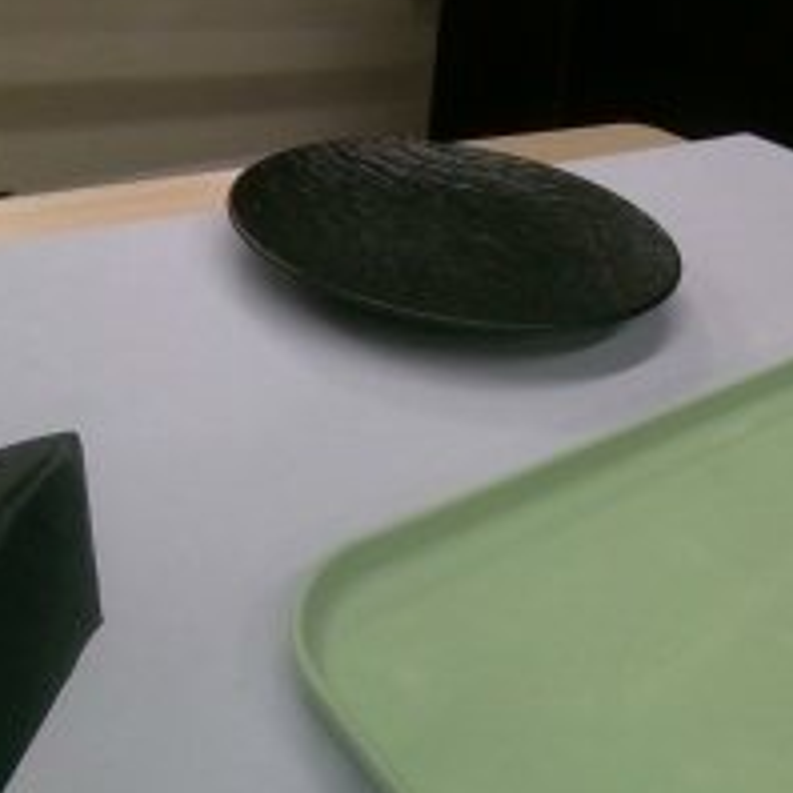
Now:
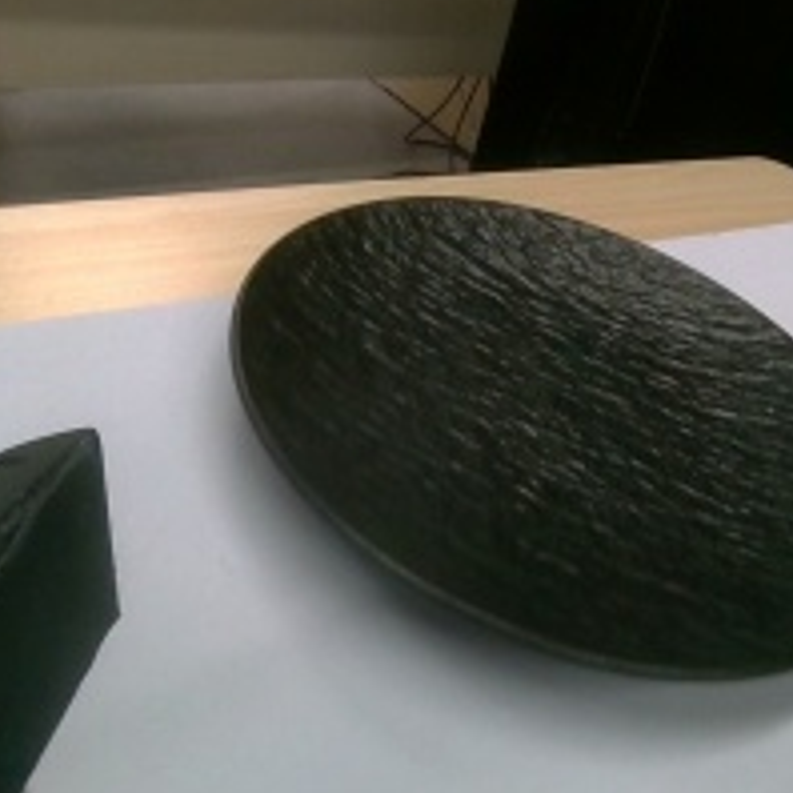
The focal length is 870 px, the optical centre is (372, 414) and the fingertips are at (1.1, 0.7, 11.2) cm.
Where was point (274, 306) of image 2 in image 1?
[254, 196]
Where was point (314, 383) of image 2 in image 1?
[286, 234]
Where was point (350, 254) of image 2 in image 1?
[300, 173]
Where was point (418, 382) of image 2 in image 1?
[356, 236]
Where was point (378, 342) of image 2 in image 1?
[326, 218]
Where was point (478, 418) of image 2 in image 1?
[398, 252]
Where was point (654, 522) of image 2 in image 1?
[519, 291]
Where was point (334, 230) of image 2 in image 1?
[287, 160]
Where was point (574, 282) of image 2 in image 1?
[461, 182]
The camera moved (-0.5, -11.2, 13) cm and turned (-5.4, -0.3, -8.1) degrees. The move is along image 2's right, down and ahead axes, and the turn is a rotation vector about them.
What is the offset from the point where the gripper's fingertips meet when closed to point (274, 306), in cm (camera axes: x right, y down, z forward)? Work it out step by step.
Same point in image 1: (254, 196)
Lens distortion: small
Without the rotation = (254, 196) rotated by (5.4, 0.3, 8.1) degrees = (294, 92)
Shift in y = 92 − 306 = -214 px
Pixels from centre = 92 − 414 = -322 px
Depth = (focal length × move down − pixels from centre × move ahead) / shift = (870 × (-11.2) − (-322) × 13) / (-214) = (-9744 − (-4186)) / (-214) = -5558 / (-214) = 26.0 cm
Right of the camera = (x − centre x) × depth / focal length = (274 − 372) × 26.0 / 870 = -2.9 cm
Down from the camera = (y − centre y) × depth / focal length = (306 − 414) × 26.0 / 870 = -3.2 cm
From the fingertips = (right, down, depth) − fingertips = (-2.9, -3.2, 26.0) − (1.1, 0.7, 11.2) = (-4.0, -3.9, 14.8) cm
Would the fingertips close on that exact spot? no
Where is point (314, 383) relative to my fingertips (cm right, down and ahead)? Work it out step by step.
Same point in image 1: (286, 234)
Lens distortion: small
Without the rotation = (286, 234) rotated by (5.4, 0.3, 8.1) degrees = (321, 137)
Shift in y = 137 − 383 = -246 px
Pixels from centre = 137 − 414 = -277 px
Depth = (focal length × move down − pixels from centre × move ahead) / shift = (870 × (-11.2) − (-277) × 13) / (-246) = (-9744 − (-3601)) / (-246) = -6143 / (-246) = 25.0 cm
Right of the camera = (x − centre x) × depth / focal length = (314 − 372) × 25.0 / 870 = -1.7 cm
Down from the camera = (y − centre y) × depth / focal length = (383 − 414) × 25.0 / 870 = -0.9 cm
From the fingertips = (right, down, depth) − fingertips = (-1.7, -0.9, 25.0) − (1.1, 0.7, 11.2) = (-2.8, -1.6, 13.8) cm
Would the fingertips close on that exact spot? no
